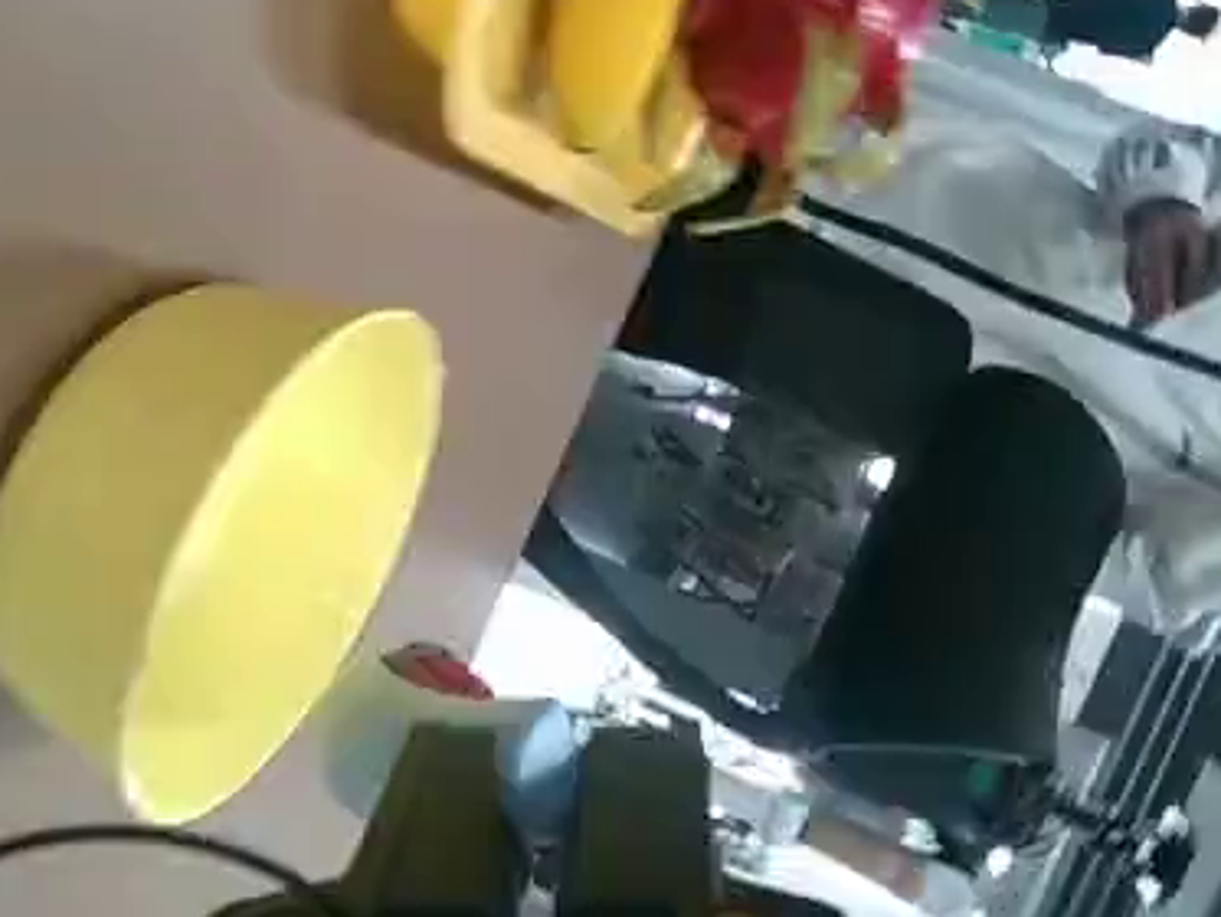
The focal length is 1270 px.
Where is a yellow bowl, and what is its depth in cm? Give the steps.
Location: (214, 486)
Edge pixels: (84, 749), (306, 304)
Size in pixels = sqrt((306 - 84)^2 + (749 - 304)^2) = 497 px
Actual size: about 9.4 cm
Distance = focal length * actual size / size in pixels = 1270 * 9.4 / 497 = 24.0 cm
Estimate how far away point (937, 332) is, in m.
1.230
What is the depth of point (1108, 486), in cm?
118.6
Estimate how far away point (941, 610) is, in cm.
116.1
